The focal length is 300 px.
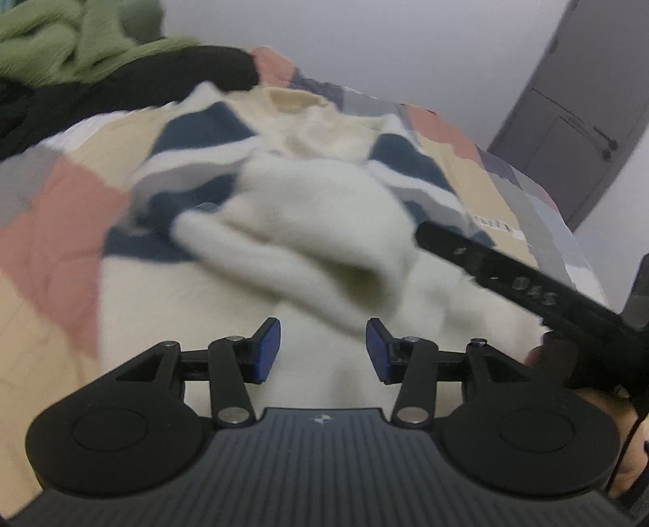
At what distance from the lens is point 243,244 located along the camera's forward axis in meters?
0.204

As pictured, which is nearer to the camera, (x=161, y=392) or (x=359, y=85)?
(x=161, y=392)

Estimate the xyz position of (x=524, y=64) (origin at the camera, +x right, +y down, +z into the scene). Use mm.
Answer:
(1196, -1152, 1255)

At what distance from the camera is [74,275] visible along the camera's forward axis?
19.3cm

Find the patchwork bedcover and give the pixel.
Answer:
(61, 211)

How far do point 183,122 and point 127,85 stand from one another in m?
0.185

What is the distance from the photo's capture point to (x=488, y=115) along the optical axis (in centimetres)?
156.0

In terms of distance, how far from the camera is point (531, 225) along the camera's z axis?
582 mm

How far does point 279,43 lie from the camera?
4.339 ft

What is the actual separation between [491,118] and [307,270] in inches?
76.42

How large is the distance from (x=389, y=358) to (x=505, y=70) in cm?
196.6

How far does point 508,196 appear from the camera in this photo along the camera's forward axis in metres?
0.629

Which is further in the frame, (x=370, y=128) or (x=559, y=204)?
(x=559, y=204)

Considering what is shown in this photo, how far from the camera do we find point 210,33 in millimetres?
1242

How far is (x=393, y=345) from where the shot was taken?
107 mm

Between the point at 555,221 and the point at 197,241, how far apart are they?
0.937 m

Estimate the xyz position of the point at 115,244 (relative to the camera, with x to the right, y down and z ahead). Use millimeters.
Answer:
(-175, -9, 208)

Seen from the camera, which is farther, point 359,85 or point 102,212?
point 359,85

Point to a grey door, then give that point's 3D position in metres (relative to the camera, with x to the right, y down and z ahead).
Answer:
(568, 122), at (1.229, -0.676, 1.054)
